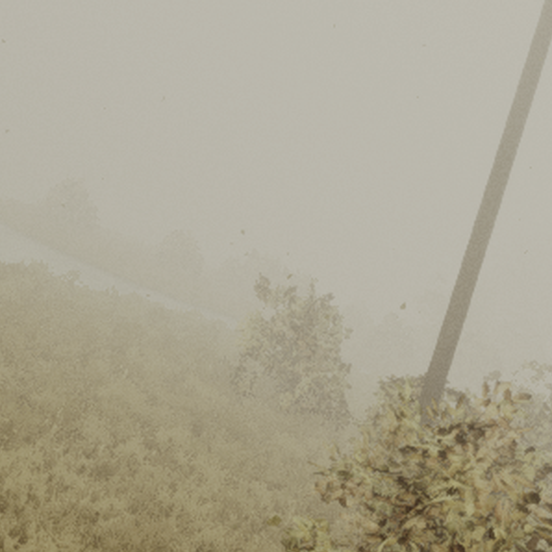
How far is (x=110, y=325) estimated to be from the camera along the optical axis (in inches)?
550

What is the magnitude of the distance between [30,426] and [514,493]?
17.7 ft

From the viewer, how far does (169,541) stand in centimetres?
572

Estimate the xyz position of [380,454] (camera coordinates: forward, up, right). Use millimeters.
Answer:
(4922, -1561, 906)

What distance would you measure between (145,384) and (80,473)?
322cm

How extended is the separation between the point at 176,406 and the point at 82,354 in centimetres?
208

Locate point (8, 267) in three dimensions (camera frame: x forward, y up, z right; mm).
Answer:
(14002, 82, -6159)

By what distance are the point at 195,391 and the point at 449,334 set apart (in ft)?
15.9

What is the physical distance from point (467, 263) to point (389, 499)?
4.28 meters

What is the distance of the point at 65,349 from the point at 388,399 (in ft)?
18.3

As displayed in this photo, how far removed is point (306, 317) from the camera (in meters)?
12.8

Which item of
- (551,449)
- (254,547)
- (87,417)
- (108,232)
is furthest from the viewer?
(108,232)

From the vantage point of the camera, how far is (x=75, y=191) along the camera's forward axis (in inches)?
1211

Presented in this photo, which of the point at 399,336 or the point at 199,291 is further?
the point at 399,336

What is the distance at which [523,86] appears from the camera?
8210 mm

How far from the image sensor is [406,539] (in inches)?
147

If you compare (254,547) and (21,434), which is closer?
(254,547)

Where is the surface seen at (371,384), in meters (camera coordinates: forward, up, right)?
(20.15, -3.87, 3.34)

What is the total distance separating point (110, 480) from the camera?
250 inches

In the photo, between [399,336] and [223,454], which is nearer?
[223,454]

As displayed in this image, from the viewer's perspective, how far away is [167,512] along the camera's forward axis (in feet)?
21.0

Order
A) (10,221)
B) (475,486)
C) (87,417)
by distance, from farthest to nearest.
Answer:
(10,221)
(87,417)
(475,486)

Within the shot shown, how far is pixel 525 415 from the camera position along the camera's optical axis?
4.42 m
